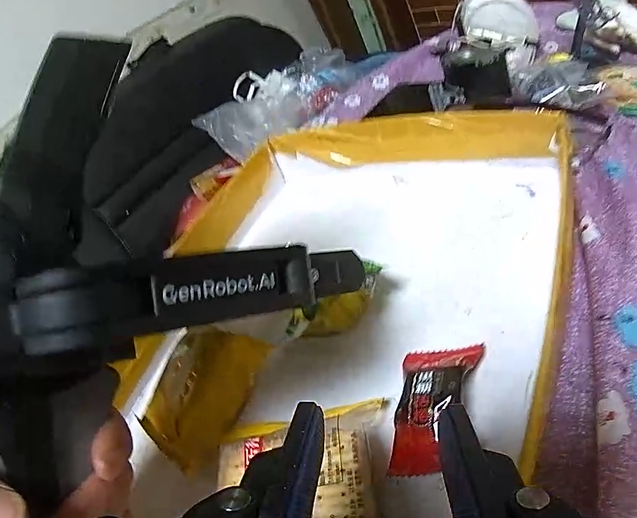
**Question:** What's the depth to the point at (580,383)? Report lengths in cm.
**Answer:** 15.4 centimetres.

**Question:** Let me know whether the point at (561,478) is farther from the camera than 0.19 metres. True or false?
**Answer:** False.

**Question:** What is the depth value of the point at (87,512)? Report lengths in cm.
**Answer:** 11.1 centimetres.

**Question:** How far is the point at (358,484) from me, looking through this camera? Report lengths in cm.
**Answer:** 14.5 centimetres.

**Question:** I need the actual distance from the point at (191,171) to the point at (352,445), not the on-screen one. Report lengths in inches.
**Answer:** 42.8 inches.

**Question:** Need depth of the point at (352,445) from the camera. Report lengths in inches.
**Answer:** 6.2 inches.

